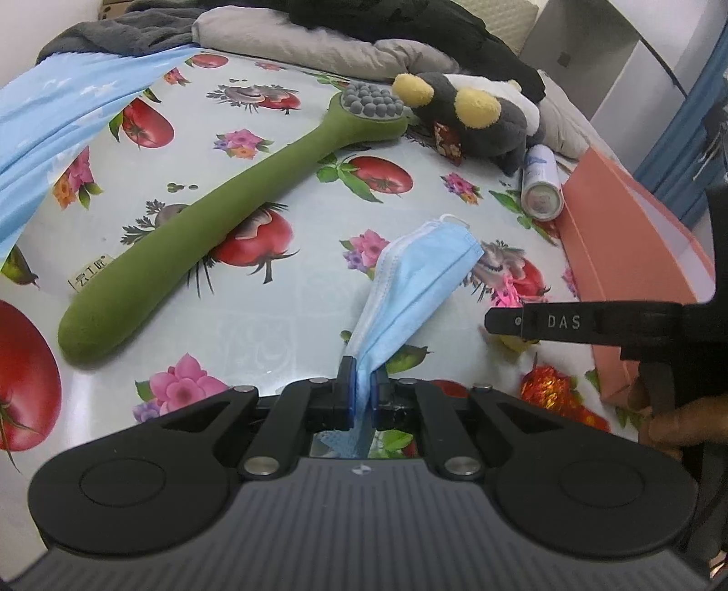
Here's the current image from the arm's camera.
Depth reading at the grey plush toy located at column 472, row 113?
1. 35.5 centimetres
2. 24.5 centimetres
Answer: 1.
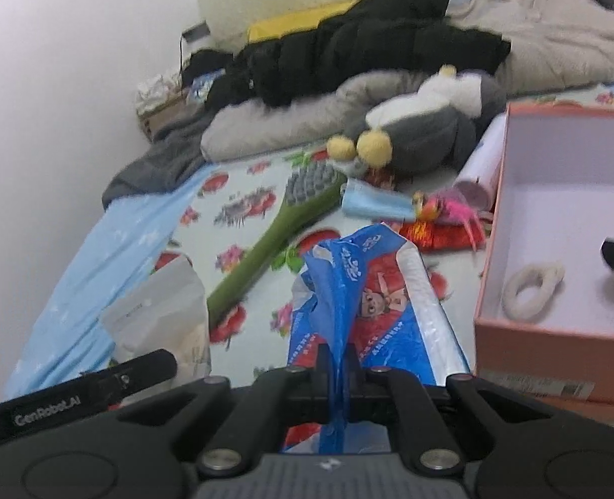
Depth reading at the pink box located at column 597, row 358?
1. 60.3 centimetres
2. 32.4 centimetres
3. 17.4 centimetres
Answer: 3.
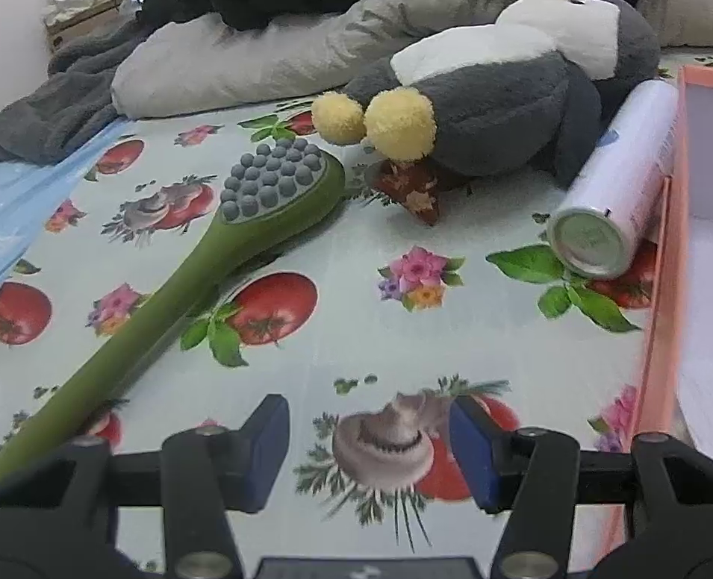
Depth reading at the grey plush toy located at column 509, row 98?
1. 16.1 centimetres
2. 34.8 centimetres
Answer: 2.
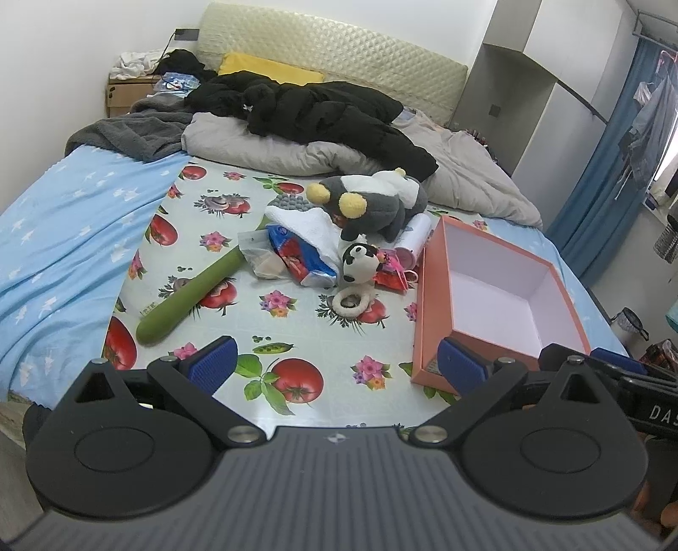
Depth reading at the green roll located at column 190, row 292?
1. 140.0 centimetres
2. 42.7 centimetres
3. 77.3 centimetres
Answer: 2.
